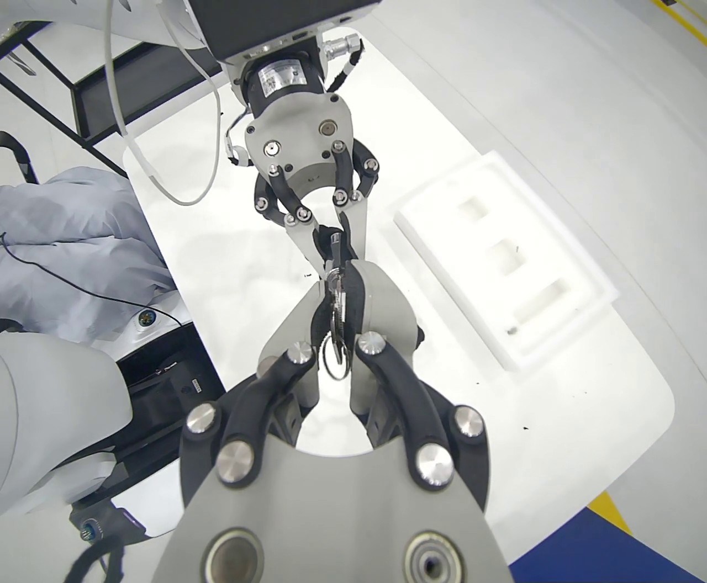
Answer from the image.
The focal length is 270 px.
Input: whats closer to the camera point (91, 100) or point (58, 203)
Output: Point (58, 203).
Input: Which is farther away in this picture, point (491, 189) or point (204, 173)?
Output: Point (204, 173).
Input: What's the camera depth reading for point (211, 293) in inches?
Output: Approximately 18.0 inches.
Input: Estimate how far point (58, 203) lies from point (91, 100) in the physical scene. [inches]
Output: Approximately 21.2 inches.
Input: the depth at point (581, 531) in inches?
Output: Approximately 14.2 inches.
